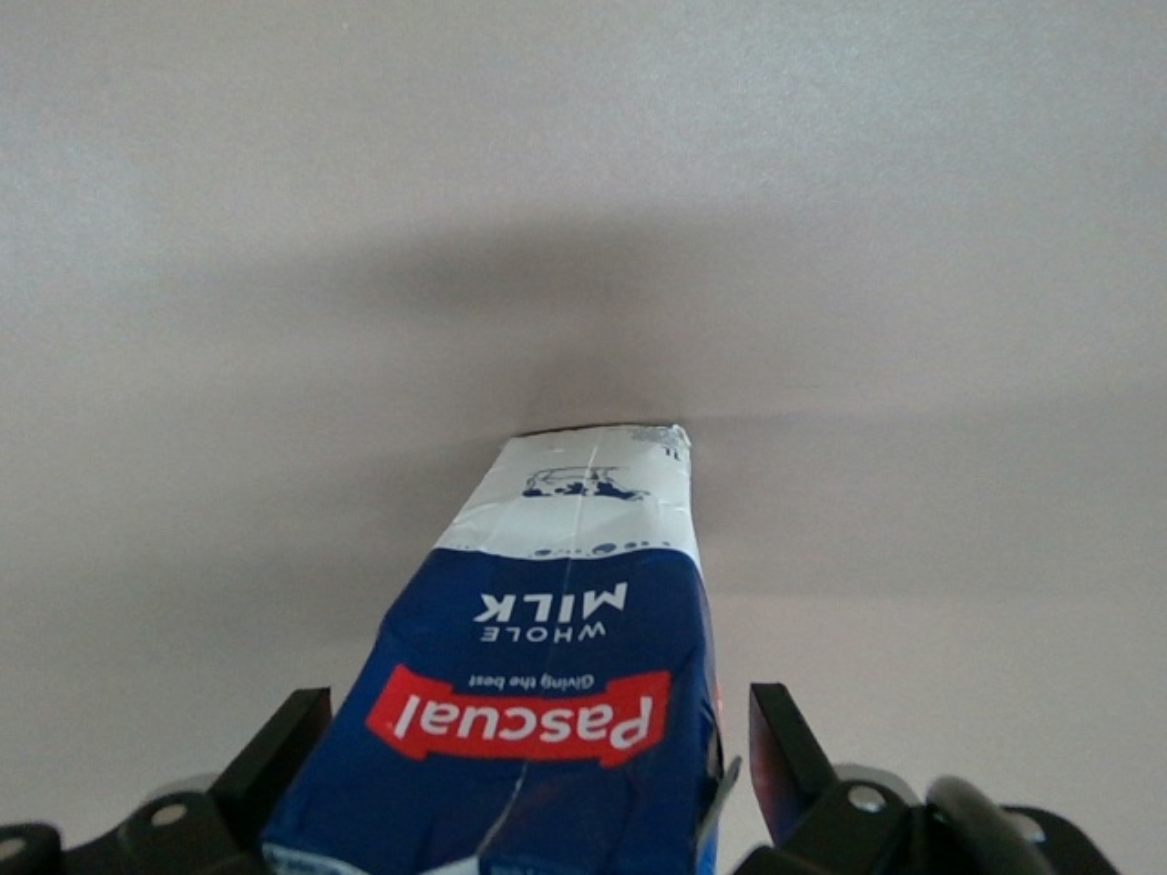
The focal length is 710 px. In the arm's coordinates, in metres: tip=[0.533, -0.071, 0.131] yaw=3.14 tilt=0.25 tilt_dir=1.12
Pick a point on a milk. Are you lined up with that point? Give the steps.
Milk: pixel (547, 622)
Where the gripper would land: (594, 474)
Gap right in the picture ≈ 0.002 m
Gap up in the picture ≈ 0.020 m (measured in the arm's xy plane; from this camera angle, the point appears below the landing spot)
Picture right, in the arm's axes = (cos(yaw), sin(yaw)) = (cos(3.14), sin(3.14)) = (-1.000, 0.002)
Picture up, in the arm's axes = (-sin(yaw), cos(yaw)) = (-0.002, -1.000)
Move = gap right × picture right + gap up × picture up = 0.002 × (-1.000, 0.002) + 0.020 × (-0.002, -1.000) = (-0.002, -0.020) m
Target = tip + move = (0.533, -0.071) + (-0.002, -0.020) = (0.531, -0.091) m
Distance to move = √((-0.002)² + (-0.020)²) = 0.02010 m
Lined up (within 0.02 m)? 0.02010 ≥ 0.02, so no
